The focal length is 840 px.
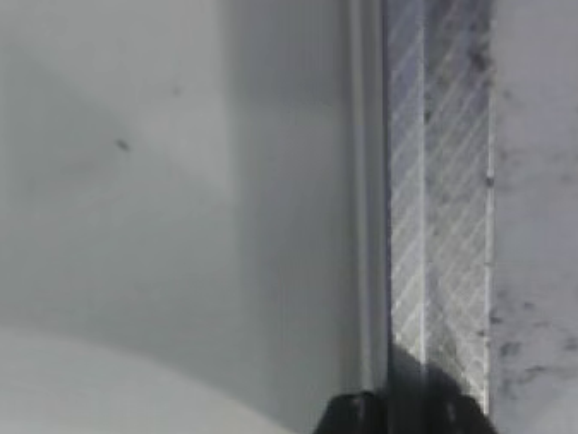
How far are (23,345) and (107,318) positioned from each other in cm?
1.1

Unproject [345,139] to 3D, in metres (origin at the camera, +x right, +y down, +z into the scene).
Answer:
(0.008, -0.011, 0.115)

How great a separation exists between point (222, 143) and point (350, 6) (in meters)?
0.024

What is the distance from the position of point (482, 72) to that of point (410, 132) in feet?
0.040

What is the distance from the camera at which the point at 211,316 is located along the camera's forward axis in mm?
119

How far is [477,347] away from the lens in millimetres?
117

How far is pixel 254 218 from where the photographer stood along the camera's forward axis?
0.116 m

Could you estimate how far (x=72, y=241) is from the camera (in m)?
0.113

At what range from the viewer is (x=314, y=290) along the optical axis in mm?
120

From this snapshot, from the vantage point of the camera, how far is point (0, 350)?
0.115 meters

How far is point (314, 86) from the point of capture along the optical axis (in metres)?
0.112

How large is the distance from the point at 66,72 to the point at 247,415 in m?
0.054

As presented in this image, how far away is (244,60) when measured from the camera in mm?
110

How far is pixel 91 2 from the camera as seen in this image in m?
0.105

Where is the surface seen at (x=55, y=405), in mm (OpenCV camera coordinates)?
(-31, 26, 118)

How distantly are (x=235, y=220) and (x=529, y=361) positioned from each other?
48 mm

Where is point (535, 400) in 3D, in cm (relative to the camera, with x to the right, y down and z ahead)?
(3.7, 2.8, 12.4)

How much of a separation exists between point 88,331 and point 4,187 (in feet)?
0.071
